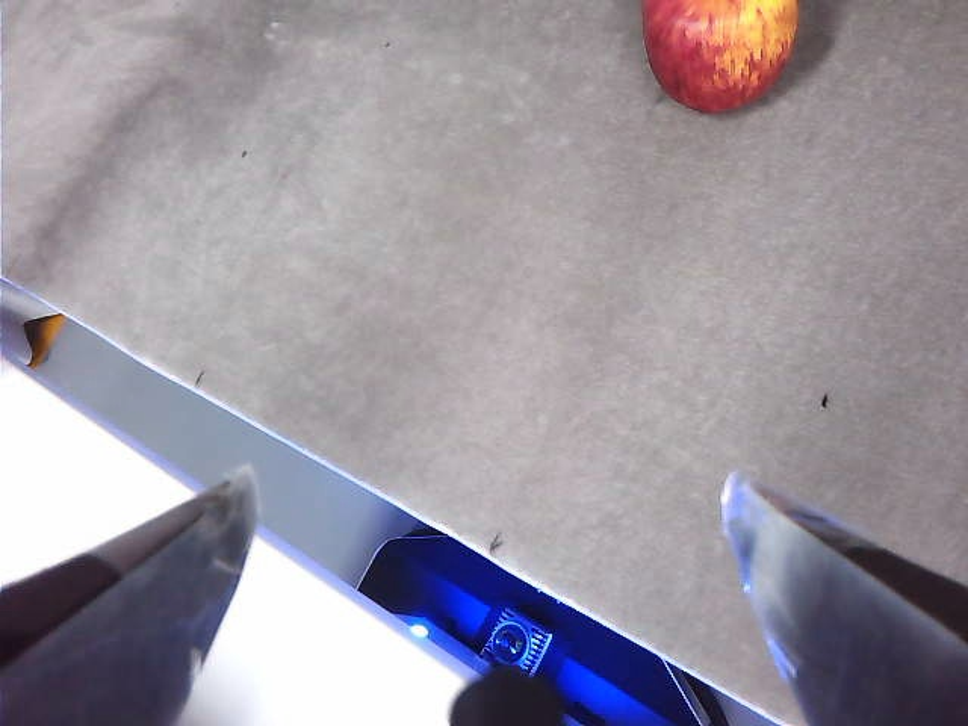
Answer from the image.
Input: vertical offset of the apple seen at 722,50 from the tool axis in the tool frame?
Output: up by 9.1 centimeters
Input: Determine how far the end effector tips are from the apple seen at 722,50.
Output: 26.1 centimeters
